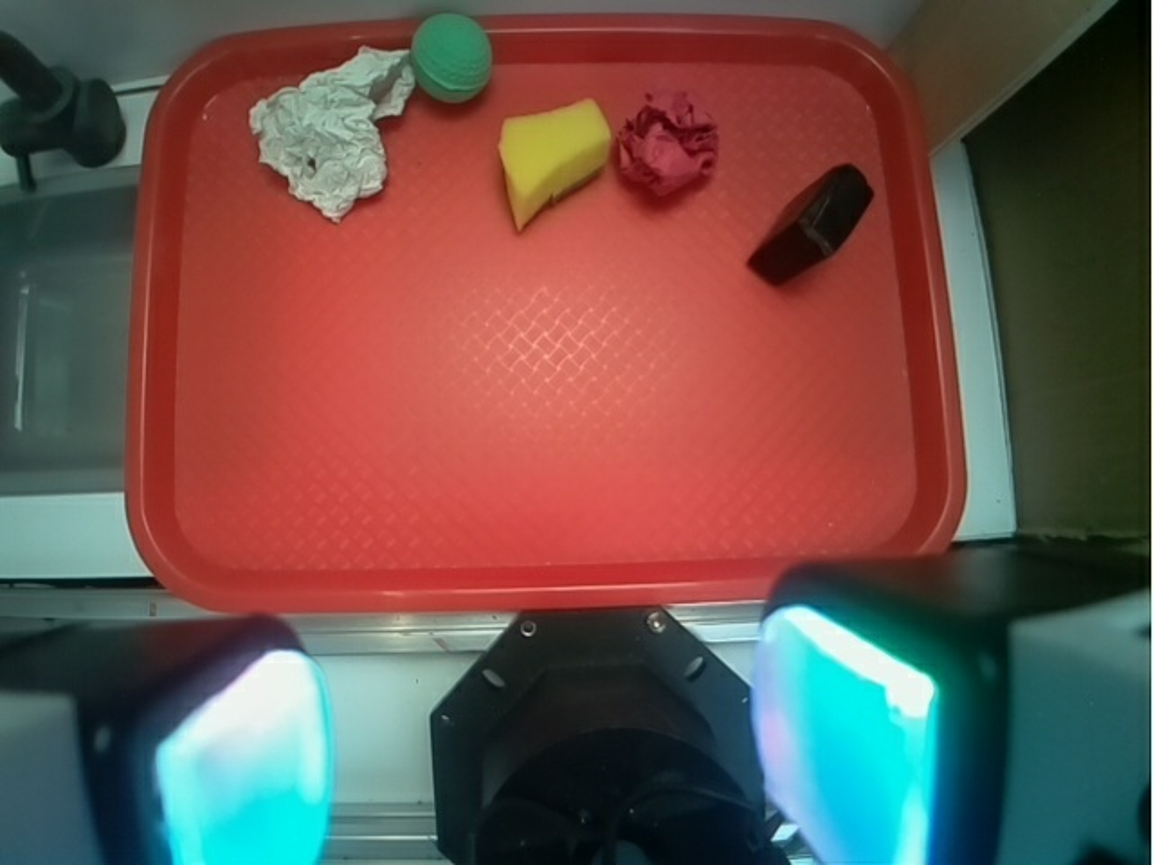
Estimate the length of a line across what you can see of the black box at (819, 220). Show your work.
Real size ≈ 6.5 cm
Opposite edges: (762, 279), (863, 177)
Size in the image = sqrt((863 - 762)^2 + (279 - 177)^2) = 144 px
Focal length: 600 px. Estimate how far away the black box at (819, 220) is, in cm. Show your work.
Distance from the camera = focal length * real size / size in the image = 600 * 6.5 / 144 = 27.1 cm
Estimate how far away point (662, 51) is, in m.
0.311
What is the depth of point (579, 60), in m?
0.313
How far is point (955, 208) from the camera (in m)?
0.317
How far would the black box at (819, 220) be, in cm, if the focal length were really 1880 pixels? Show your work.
Distance from the camera = focal length * real size / size in the image = 1880 * 6.5 / 144 = 84.9 cm
